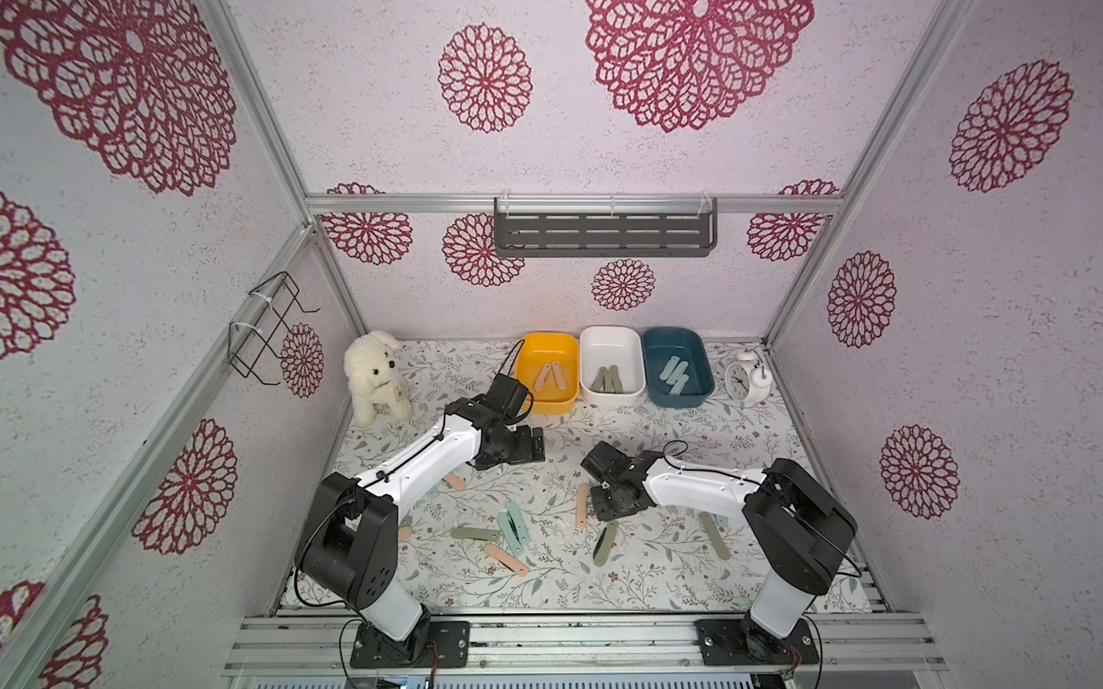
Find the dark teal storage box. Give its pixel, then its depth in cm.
(661, 345), 119.1 cm
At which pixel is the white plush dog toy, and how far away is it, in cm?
(373, 377), 93.0 cm
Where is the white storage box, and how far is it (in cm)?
(604, 345), 121.7 cm
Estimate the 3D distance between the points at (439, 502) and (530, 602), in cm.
28.5
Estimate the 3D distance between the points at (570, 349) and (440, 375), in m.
0.359
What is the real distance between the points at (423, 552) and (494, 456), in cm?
28.7
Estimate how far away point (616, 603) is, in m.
0.802
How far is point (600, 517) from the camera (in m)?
0.815
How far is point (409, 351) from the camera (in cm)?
122.5
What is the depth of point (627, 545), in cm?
87.1
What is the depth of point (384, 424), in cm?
106.0
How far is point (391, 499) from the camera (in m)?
0.467
